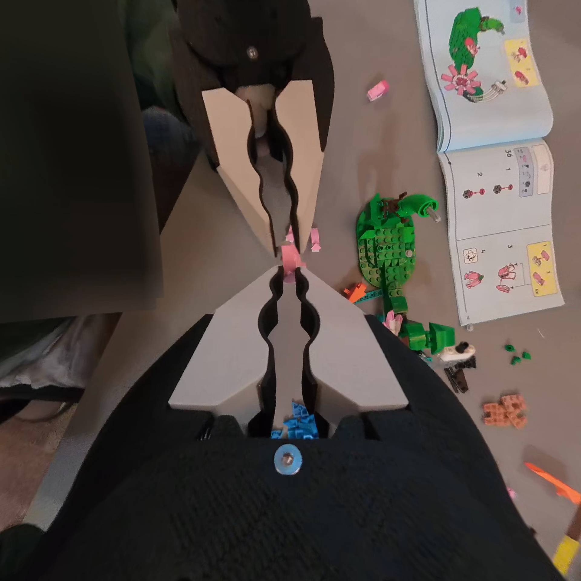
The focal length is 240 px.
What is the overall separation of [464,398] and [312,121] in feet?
1.065

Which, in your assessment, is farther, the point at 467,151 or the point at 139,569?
the point at 467,151

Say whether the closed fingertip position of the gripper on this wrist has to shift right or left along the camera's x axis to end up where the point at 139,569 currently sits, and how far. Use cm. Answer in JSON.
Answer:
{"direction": "left", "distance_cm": 2.3}

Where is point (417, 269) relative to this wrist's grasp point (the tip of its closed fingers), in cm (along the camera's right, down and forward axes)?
(14.1, -1.0, 11.8)

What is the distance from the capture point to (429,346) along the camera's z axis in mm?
229

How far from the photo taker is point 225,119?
0.142 metres

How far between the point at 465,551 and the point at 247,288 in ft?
0.318

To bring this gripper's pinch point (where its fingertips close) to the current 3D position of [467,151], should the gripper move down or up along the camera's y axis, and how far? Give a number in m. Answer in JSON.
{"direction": "up", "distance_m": 0.139}

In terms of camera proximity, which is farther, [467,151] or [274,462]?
[467,151]

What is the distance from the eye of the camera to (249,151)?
0.494 ft

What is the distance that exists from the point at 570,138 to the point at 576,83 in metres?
0.062

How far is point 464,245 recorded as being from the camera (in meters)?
0.274

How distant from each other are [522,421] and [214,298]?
1.244 ft

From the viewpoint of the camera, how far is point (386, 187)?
26.4cm

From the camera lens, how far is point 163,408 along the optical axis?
0.210 feet

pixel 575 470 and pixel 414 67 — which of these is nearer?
pixel 414 67

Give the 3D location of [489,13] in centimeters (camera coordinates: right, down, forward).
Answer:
(21.6, -30.1, 26.5)

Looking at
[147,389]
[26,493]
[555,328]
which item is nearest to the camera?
[147,389]

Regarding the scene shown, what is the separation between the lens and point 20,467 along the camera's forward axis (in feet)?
2.924

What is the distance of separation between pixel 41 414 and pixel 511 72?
4.710ft

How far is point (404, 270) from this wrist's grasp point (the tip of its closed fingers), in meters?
0.169

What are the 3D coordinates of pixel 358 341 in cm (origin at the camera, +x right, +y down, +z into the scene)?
(2.4, 1.7, 8.4)

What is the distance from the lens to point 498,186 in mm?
267

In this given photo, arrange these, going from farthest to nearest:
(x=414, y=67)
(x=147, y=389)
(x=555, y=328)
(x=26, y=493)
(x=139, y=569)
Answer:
(x=26, y=493)
(x=555, y=328)
(x=414, y=67)
(x=147, y=389)
(x=139, y=569)

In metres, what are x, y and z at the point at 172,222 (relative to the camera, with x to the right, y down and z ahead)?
(-0.119, -0.068, 0.246)

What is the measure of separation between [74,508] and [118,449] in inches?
0.42

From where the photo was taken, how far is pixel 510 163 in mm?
266
